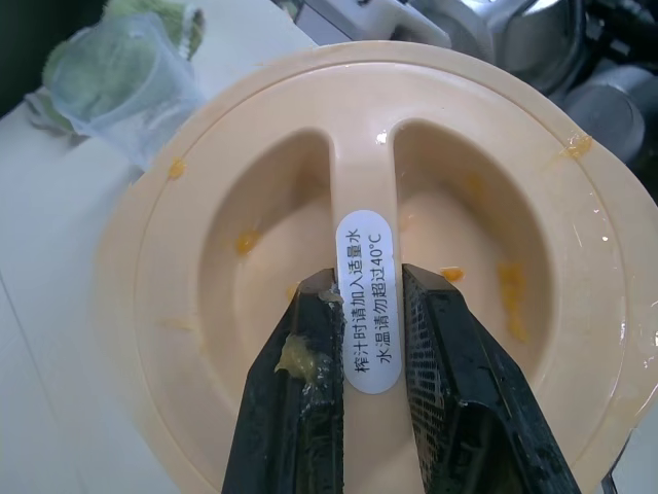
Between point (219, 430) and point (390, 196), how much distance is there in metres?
0.071

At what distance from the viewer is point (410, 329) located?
8.7 centimetres

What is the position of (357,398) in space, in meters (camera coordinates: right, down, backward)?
(0.007, 0.033, -0.089)

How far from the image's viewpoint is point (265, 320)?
0.115 metres

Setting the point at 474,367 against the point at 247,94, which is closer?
the point at 474,367

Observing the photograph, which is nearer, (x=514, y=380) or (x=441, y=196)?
(x=514, y=380)

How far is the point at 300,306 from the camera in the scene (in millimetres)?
83

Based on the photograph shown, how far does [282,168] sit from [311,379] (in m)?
0.067

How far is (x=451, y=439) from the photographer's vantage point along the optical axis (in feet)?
0.205

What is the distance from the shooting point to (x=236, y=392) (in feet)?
0.333

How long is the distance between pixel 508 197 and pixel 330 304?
0.057m

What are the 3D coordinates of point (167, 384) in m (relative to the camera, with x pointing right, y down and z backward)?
(-0.038, 0.032, -0.097)

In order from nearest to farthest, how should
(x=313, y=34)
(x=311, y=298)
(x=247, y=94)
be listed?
(x=311, y=298), (x=247, y=94), (x=313, y=34)

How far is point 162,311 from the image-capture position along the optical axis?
9.9cm

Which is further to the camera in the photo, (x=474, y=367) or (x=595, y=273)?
(x=595, y=273)

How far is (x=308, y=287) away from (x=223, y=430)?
0.042 m

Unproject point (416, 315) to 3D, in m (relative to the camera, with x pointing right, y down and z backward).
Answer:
(0.019, 0.013, -0.083)

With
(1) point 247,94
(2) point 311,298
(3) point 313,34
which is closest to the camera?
(2) point 311,298

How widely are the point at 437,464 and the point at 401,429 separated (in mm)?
25

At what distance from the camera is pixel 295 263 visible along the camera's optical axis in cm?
11.8

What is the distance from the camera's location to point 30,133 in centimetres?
40.3

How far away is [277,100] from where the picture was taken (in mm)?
113

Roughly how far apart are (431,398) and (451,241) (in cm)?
5.7
